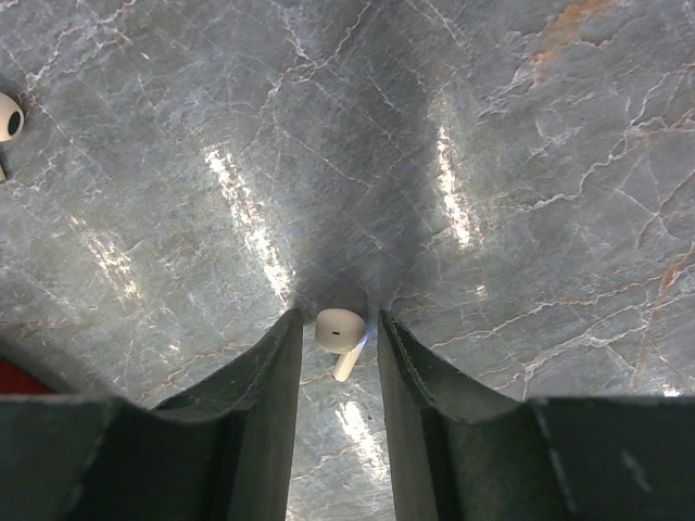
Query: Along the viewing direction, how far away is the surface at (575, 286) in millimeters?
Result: around 142 millimetres
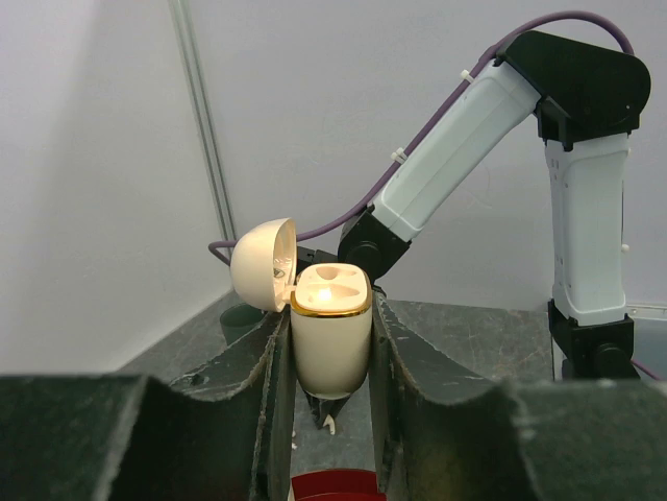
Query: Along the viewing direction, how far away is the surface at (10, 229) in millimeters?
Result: around 603 millimetres
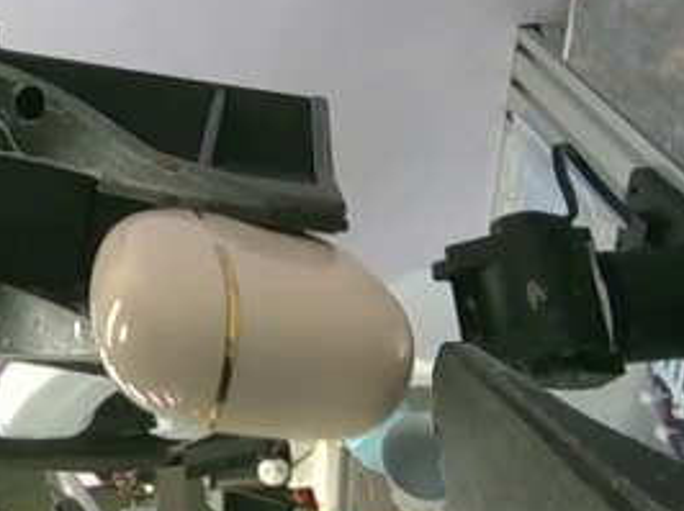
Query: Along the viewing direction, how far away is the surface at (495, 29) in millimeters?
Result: around 814 millimetres
